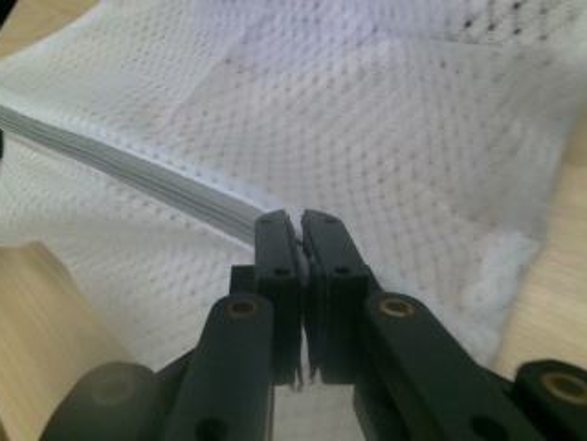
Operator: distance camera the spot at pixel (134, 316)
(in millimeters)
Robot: The spot at pixel (134, 316) sits about 174 mm away.
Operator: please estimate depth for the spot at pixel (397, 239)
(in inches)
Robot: Estimated at 5.0 in.
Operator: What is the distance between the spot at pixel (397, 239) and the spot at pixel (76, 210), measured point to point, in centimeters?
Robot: My estimate is 13.7 cm.
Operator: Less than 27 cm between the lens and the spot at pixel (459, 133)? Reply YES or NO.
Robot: YES
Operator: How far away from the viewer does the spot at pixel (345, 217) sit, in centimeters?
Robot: I'd say 13.7 cm.
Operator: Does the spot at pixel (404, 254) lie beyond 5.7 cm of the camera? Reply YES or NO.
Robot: YES
